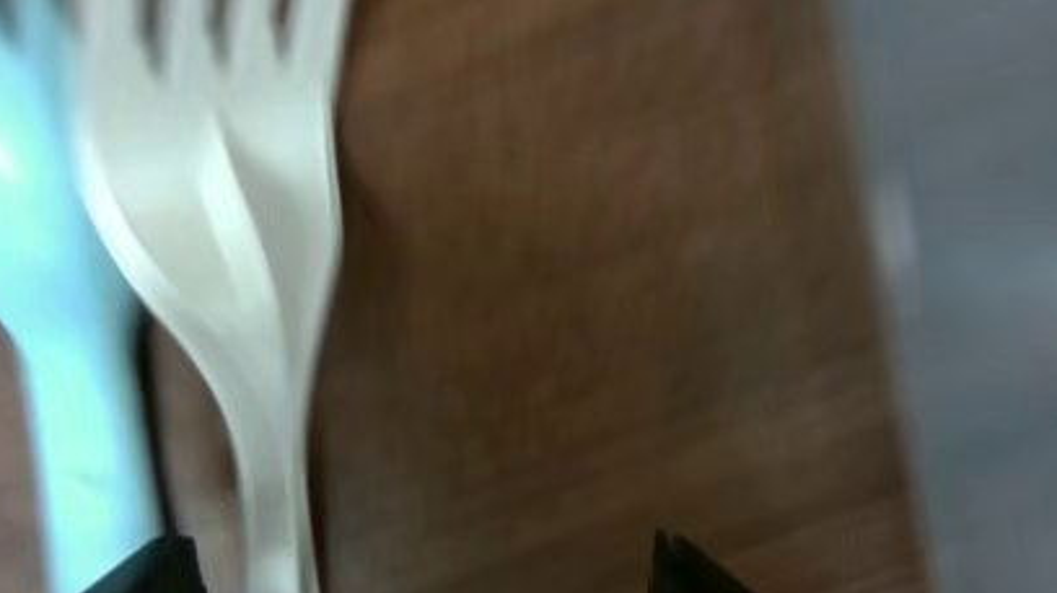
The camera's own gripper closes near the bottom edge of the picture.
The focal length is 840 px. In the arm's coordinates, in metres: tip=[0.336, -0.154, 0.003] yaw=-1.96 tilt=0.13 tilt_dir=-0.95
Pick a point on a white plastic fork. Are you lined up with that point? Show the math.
White plastic fork: at (205, 133)
Spot straight below the gripper: (412, 491)
Error right in the picture ≈ -0.020 m
Error up in the picture ≈ 0.049 m
Picture right, in the arm's axes = (cos(yaw), sin(yaw)) = (cos(-1.96), sin(-1.96)) = (-0.379, -0.925)
Picture up, in the arm's axes = (-sin(yaw), cos(yaw)) = (0.925, -0.379)
Move = error right × picture right + error up × picture up = -0.020 × (-0.379, -0.925) + 0.049 × (0.925, -0.379) = (0.053, 0.000) m
Target = tip + move = (0.336, -0.154) + (0.053, 0.000) = (0.389, -0.154) m
Length of the move = √(0.053² + 0.000²) = 0.053 m
Lined up (within 0.02 m)? 0.053 ≥ 0.02, so no
